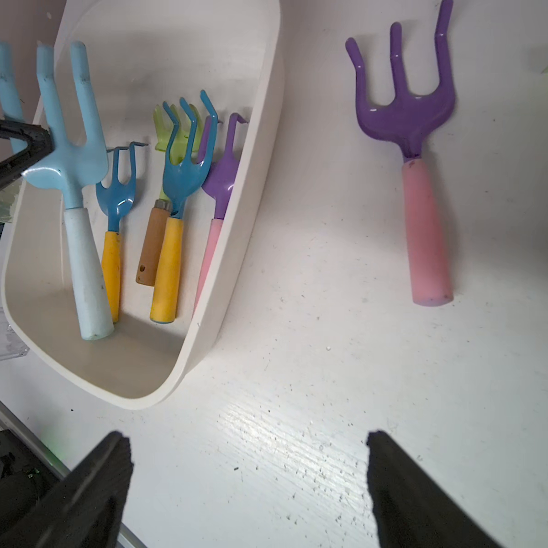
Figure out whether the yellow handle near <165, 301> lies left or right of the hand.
left
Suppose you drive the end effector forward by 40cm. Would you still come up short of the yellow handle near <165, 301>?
no
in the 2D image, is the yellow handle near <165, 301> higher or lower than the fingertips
higher
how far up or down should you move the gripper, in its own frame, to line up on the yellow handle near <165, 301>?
down by 7.4cm
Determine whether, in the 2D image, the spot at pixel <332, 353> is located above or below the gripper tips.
above
